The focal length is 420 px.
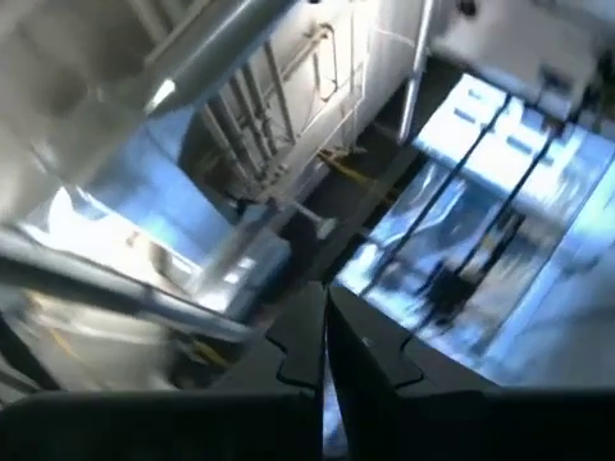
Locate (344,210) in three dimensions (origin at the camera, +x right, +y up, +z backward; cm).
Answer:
(42.9, 23.8, -497.4)

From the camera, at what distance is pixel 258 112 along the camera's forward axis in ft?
10.968

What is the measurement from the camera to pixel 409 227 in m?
4.713

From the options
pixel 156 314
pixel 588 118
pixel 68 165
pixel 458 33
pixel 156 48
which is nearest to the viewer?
pixel 68 165

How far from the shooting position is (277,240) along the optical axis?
15.822ft

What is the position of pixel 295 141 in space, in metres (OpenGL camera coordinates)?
(-0.122, 0.868, -4.045)

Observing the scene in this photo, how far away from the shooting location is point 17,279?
1.531 metres

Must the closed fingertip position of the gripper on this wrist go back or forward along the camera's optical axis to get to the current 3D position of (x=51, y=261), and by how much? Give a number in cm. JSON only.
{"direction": "forward", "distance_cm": 154.5}

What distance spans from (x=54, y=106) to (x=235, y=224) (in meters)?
1.774

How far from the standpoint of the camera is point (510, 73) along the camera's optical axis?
4.395 meters

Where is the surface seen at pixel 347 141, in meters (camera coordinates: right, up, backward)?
(0.478, 1.067, -4.991)

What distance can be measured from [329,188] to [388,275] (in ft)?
4.207

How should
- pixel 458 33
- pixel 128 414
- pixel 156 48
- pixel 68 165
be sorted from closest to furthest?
pixel 128 414 → pixel 68 165 → pixel 156 48 → pixel 458 33

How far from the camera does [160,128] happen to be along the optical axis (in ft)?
6.905

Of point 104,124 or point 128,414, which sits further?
point 104,124

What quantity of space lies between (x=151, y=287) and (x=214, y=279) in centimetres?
142.3

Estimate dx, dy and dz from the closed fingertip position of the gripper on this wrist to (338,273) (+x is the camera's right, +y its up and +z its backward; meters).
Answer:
(0.348, -0.472, -4.685)

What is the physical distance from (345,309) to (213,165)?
3.310m

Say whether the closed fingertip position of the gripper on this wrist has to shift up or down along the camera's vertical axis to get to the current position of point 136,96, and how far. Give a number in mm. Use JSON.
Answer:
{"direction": "up", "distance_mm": 678}

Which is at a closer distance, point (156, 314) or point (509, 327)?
point (156, 314)

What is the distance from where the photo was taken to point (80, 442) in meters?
0.034

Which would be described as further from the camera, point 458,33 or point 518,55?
point 458,33

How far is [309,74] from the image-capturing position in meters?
3.629

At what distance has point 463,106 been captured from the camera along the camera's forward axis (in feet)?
15.905

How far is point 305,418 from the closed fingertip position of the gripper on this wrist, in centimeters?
7.5

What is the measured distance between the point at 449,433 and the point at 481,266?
471.5 cm

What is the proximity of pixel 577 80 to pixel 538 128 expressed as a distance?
689 millimetres
